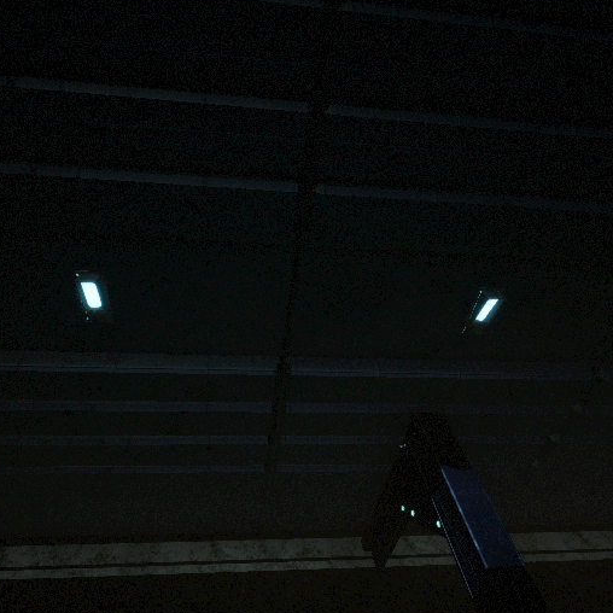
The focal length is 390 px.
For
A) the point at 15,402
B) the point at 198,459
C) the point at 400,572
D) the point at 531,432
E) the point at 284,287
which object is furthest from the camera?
the point at 400,572

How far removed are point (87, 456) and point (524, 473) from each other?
9513mm

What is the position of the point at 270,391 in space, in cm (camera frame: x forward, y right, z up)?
(684, -64, -151)

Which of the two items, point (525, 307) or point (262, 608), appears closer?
point (525, 307)

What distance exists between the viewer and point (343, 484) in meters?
8.79

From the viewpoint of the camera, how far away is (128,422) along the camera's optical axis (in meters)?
6.85

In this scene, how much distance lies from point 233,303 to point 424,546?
884cm

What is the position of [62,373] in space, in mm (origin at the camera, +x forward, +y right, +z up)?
(6012, -3989, -1098)

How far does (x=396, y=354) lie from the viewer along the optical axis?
7.00m

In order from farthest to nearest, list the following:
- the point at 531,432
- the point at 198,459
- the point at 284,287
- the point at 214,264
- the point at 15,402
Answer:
the point at 531,432, the point at 198,459, the point at 15,402, the point at 284,287, the point at 214,264

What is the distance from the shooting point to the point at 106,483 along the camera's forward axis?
7.78 meters

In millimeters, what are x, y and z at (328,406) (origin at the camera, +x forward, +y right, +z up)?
(7374, 405, -1880)

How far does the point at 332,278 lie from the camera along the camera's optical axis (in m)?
5.93

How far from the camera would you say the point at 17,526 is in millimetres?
8670

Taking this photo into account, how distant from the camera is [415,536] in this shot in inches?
420

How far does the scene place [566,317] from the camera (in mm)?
7012

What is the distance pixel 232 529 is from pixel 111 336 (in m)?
6.55

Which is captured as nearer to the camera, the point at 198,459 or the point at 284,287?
the point at 284,287

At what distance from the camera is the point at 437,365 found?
24.0ft

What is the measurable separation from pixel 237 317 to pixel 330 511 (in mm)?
6371

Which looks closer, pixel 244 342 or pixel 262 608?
pixel 244 342

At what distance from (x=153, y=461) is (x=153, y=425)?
1.11m

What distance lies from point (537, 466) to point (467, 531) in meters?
4.55
